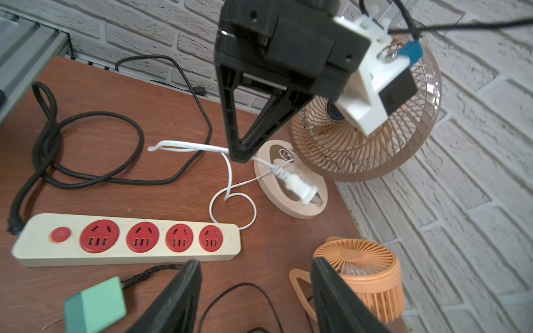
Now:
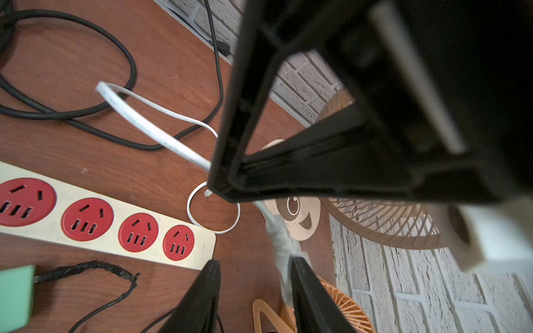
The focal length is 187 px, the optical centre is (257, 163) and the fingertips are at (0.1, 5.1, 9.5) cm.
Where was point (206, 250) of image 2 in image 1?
[234, 239]
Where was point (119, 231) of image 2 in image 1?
[166, 239]
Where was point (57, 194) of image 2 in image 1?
[118, 226]
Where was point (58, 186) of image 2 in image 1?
[117, 220]
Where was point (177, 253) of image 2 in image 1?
[212, 246]
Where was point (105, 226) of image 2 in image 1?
[155, 238]
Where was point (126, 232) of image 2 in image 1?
[171, 239]
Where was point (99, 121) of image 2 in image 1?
[129, 174]
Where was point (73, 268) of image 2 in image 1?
[143, 274]
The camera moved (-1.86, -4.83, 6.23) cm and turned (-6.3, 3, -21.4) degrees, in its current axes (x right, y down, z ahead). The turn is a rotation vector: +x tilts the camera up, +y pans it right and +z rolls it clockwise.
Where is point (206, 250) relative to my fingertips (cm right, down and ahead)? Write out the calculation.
Match in image 1: (234, 239)
Lens distortion: small
Corrected for the turn = (234, 239) rotated by (6.3, -3, 21.4) degrees = (203, 202)
Disparity in y = 202 - 250 = -48 px
Pixels from centre = 202 - 163 = 39 px
Depth = (focal length * move down - pixels from centre * move ahead) / disparity = (187 * (-4.83) - 39 * 6.23) / (-48) = (-903.21 - 242.97) / (-48) = -1146.18 / (-48) = 23.9 cm
Right of the camera ~ -6.5 cm
Down from the camera ~ 10.4 cm
Offset = (right, down, depth) - fingertips = (-6.5, 10.4, 23.9) - (0.1, 5.1, 9.5) = (-6.6, 5.3, 14.4) cm
Would the fingertips close on that exact spot? no
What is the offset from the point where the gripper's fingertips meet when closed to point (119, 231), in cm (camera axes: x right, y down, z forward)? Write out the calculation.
Match in image 1: (166, 239)
Lens distortion: small
Corrected for the turn = (166, 239) rotated by (6.3, -3, 21.4) degrees = (138, 179)
Disparity in y = 179 - 231 = -52 px
Pixels from centre = 179 - 163 = 16 px
Depth = (focal length * move down - pixels from centre * move ahead) / disparity = (187 * (-4.83) - 16 * 6.23) / (-52) = (-903.21 - 99.68) / (-52) = -1002.89 / (-52) = 19.3 cm
Right of the camera ~ -14.2 cm
Down from the camera ~ 6.5 cm
Offset = (right, down, depth) - fingertips = (-14.2, 6.5, 19.3) - (0.1, 5.1, 9.5) = (-14.3, 1.4, 9.8) cm
Would the fingertips close on that exact spot? no
